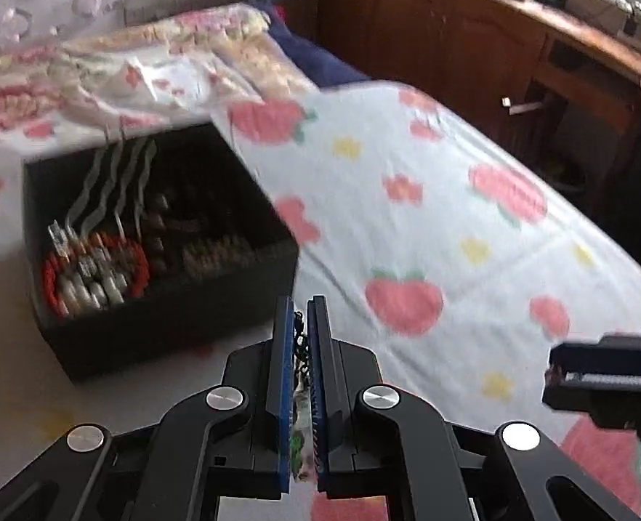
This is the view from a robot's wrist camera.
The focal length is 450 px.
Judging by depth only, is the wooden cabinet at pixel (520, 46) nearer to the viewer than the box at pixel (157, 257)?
Nope.
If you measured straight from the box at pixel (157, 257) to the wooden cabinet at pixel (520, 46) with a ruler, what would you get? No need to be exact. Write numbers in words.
One hundred thirty-one centimetres.
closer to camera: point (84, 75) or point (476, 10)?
Point (84, 75).
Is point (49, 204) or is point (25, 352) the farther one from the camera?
Point (49, 204).
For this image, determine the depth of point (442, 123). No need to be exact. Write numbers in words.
Forty-three centimetres.
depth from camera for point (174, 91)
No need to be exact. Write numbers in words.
Ninety-three centimetres.
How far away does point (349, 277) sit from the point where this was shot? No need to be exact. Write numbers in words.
Twenty-eight centimetres.
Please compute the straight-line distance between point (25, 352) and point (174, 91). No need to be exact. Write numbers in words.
Eighty-six centimetres.
